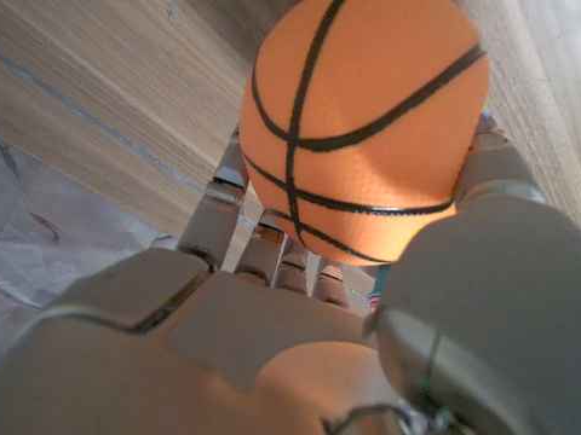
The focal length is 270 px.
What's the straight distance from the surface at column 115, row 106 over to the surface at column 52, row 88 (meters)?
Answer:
Estimated: 0.079 m.
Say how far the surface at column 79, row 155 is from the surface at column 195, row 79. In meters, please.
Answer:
About 0.311 m apart.
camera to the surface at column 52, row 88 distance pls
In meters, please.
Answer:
Its depth is about 0.330 m.
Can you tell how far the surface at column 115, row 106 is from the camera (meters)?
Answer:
0.313 m.
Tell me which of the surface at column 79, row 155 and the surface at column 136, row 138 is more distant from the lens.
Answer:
The surface at column 79, row 155 is further away.
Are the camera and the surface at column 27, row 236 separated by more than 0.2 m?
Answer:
Yes.
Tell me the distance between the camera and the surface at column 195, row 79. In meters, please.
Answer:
Maybe 0.242 m.
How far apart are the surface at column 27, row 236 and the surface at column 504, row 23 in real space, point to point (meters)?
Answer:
Best guess: 0.664 m.
